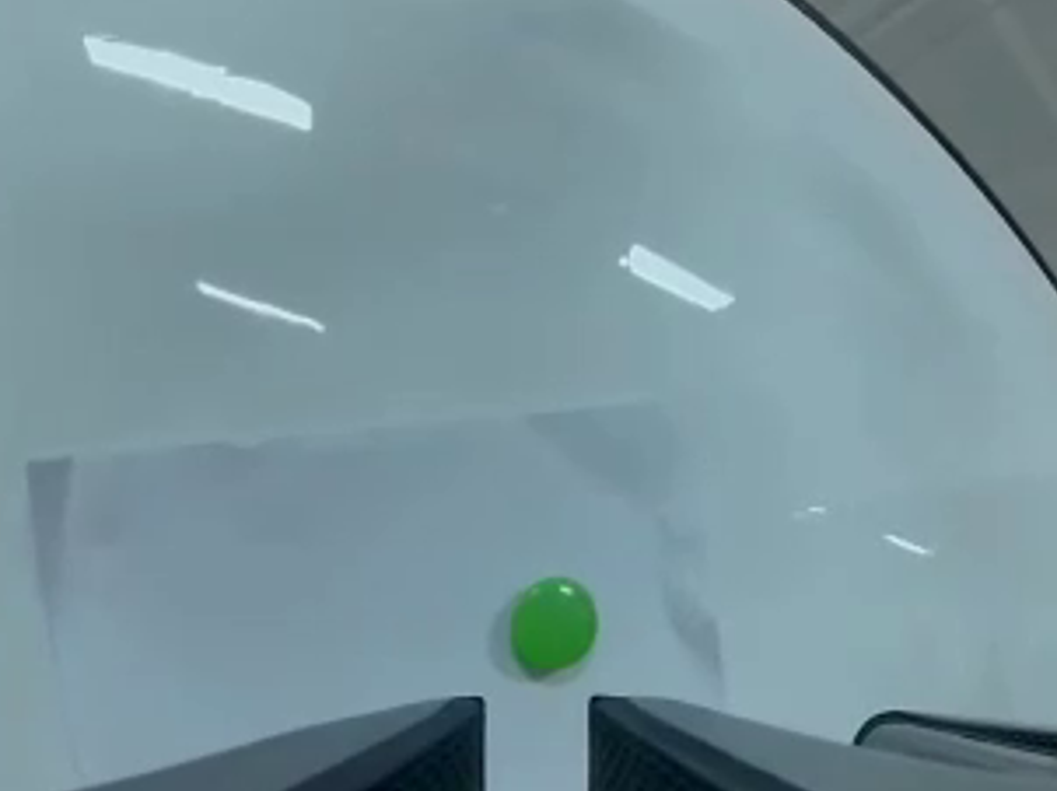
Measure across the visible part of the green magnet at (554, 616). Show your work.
True span ≈ 3.1 cm
Edge pixels: (554, 579), (554, 673)
Span in pixels = 673 − 579 = 94 px
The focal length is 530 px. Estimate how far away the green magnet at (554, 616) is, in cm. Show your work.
Distance = focal length × true span / span in pixels = 530 × 3.1 / 94 = 17.5 cm
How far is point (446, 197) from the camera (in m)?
0.173
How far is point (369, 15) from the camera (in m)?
0.169
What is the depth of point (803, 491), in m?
0.226
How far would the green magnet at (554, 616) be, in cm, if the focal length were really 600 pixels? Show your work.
Distance = focal length × true span / span in pixels = 600 × 3.1 / 94 = 19.8 cm
